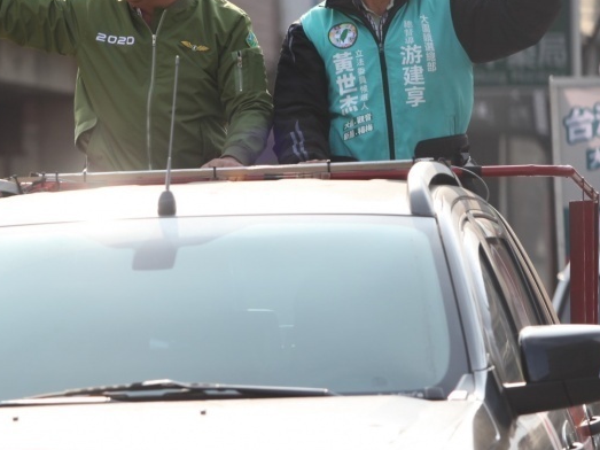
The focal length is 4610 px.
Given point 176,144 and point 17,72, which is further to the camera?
point 17,72

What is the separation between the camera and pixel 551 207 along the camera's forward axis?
2979cm

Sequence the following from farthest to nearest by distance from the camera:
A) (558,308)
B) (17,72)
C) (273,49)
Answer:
(273,49), (17,72), (558,308)

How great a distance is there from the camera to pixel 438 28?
48.1 ft

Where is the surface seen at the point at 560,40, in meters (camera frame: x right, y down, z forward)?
(2.76, -1.95, 48.99)

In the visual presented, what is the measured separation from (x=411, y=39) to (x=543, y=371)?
4.74 meters

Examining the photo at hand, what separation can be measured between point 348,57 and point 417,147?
0.47m

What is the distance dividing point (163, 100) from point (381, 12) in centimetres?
78

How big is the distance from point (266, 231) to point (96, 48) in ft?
13.5

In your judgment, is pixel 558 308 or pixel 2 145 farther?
pixel 2 145

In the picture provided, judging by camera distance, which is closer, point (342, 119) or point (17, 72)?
point (342, 119)

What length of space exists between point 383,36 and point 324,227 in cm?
371

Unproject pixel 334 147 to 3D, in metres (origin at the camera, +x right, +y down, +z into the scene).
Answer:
(0.11, -0.25, 14.73)

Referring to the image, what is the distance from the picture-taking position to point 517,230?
65.2 meters

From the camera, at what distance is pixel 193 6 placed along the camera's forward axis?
15000mm

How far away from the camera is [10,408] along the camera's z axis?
9.71m

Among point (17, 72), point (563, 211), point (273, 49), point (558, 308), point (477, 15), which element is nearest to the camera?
point (477, 15)

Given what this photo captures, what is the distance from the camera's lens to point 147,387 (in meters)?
9.78

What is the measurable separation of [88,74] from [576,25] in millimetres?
35302

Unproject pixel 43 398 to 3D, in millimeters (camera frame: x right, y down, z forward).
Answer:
(-549, 372, 9843)

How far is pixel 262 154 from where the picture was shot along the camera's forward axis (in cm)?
1475

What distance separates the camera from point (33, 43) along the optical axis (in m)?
15.5

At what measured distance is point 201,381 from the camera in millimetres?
9891
